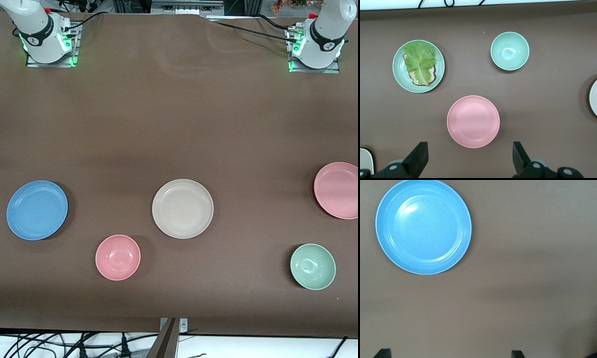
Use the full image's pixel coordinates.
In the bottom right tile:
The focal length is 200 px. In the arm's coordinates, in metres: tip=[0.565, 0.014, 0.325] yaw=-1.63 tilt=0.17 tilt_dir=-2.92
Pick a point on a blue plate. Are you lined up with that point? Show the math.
Blue plate: at (423, 226)
Going straight down, the gripper lands at: (453, 268)
Offset right in the image: about -0.065 m
Offset up in the image: about 0.096 m
Image right, in the arm's axes = (cos(yaw), sin(yaw)) = (cos(-1.63), sin(-1.63)) = (-0.059, -0.998)
Image up, in the arm's axes = (-sin(yaw), cos(yaw)) = (0.998, -0.059)
Move = offset right * image right + offset up * image up = -0.065 * (-0.059, -0.998) + 0.096 * (0.998, -0.059) = (0.100, 0.059) m
Goal = tip + move = (0.565, 0.014) + (0.100, 0.059) = (0.665, 0.073) m
Length of the move = sqrt(0.100^2 + 0.059^2) = 0.116 m
Lined up (within 0.02 m)? 0.116 >= 0.02, so no
